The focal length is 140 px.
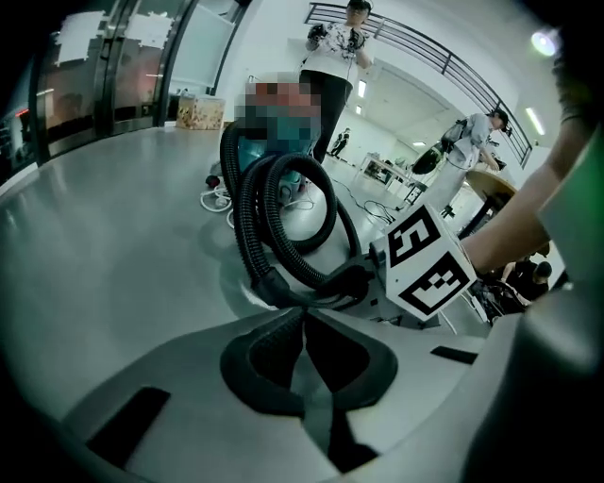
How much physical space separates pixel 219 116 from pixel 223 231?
259.2 cm

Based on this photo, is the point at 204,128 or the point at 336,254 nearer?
the point at 336,254

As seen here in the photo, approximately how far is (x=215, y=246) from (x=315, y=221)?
39.0cm

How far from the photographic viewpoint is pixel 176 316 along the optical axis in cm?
18.5

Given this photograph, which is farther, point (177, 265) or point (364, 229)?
point (364, 229)

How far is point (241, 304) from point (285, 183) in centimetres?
42.9

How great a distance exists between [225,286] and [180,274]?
0.333 feet

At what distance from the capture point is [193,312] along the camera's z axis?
0.670ft

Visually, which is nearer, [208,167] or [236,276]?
[236,276]

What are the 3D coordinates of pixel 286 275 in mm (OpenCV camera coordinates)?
(-37, 92, 342)

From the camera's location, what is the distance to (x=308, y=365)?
0.210m

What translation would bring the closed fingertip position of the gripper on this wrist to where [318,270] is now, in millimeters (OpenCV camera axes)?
(40, 35, 281)

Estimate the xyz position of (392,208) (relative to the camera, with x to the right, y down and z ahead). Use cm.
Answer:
(99.9, -32.6, 140.3)

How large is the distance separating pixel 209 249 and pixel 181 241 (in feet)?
0.263

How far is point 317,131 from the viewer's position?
45.1 cm

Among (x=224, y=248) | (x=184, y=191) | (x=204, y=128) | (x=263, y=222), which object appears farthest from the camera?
(x=204, y=128)

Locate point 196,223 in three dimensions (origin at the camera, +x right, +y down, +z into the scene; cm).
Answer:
(-30.1, -4.4, 35.6)

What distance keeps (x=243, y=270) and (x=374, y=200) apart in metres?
1.432

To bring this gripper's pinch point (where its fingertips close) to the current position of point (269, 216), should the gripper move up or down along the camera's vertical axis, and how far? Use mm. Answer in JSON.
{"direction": "up", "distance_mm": 91}

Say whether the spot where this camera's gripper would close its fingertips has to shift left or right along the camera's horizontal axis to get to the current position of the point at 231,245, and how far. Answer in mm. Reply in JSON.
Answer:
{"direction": "left", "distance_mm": 188}

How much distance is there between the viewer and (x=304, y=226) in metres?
0.528

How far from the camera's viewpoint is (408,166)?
8.148 ft

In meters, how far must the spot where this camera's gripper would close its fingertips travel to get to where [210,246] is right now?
0.316

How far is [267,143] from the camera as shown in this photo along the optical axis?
1.303 ft

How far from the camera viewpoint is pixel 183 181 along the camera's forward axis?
0.483m

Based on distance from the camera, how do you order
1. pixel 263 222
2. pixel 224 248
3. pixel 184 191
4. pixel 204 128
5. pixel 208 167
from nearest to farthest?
pixel 263 222
pixel 224 248
pixel 184 191
pixel 208 167
pixel 204 128

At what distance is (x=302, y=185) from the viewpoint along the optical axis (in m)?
0.738
